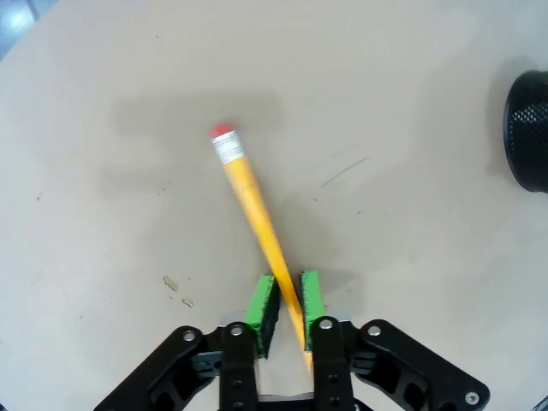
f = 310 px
does the yellow-orange pencil at [255, 212] sit further than 12 inches away from the lens Answer: no
Estimate how far from the lens the spot at pixel [259, 312] is. Answer: 5 inches
Is the spot at pixel [389, 18] less than 3 inches from the camera? Answer: no
How far does the camera sit from the spot at pixel [44, 205]? Answer: 6 inches
Estimate how far from the lens the spot at pixel [58, 14] is. Answer: 4 inches
is the spot at pixel [372, 307] further away than 9.6 inches from cam Answer: no
